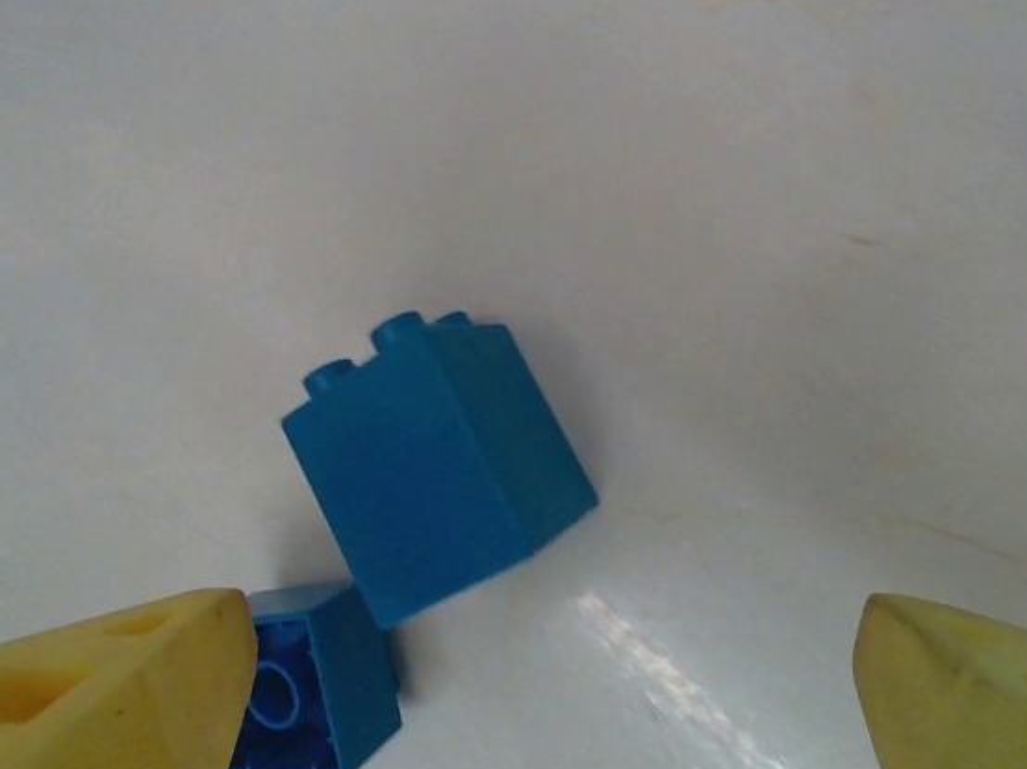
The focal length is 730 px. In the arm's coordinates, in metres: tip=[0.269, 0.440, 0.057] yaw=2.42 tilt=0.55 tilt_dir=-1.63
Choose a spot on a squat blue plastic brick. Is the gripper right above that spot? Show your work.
Squat blue plastic brick: at (317, 701)
Going straight down, the gripper lands at: (633, 543)
Offset right in the image ≈ -0.057 m
Offset up in the image ≈ -0.031 m
Image right, in the arm's axes = (cos(yaw), sin(yaw)) = (cos(2.42), sin(2.42)) = (-0.751, 0.661)
Image up, in the arm's axes = (-sin(yaw), cos(yaw)) = (-0.661, -0.751)
Move = offset right * image right + offset up * image up = -0.057 * (-0.751, 0.661) + (-0.031) * (-0.661, -0.751) = (0.063, -0.014) m
Target = tip + move = (0.269, 0.440) + (0.063, -0.014) = (0.332, 0.426) m
Distance to move = sqrt(0.063^2 + (-0.014)^2) = 0.065 m
Lined up (within 0.02 m)? 0.065 >= 0.02, so no
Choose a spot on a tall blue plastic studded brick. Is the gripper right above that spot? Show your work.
Tall blue plastic studded brick: at (442, 460)
Going straight down, the gripper lands at: (633, 543)
Offset right in the image ≈ -0.021 m
Offset up in the image ≈ 0.019 m
Image right, in the arm's axes = (cos(yaw), sin(yaw)) = (cos(2.42), sin(2.42)) = (-0.751, 0.661)
Image up, in the arm's axes = (-sin(yaw), cos(yaw)) = (-0.661, -0.751)
Move = offset right * image right + offset up * image up = -0.021 * (-0.751, 0.661) + 0.019 * (-0.661, -0.751) = (0.003, -0.028) m
Target = tip + move = (0.269, 0.440) + (0.003, -0.028) = (0.272, 0.412) m
Distance to move = sqrt(0.003^2 + (-0.028)^2) = 0.028 m
Lined up (within 0.02 m)? 0.028 >= 0.02, so no
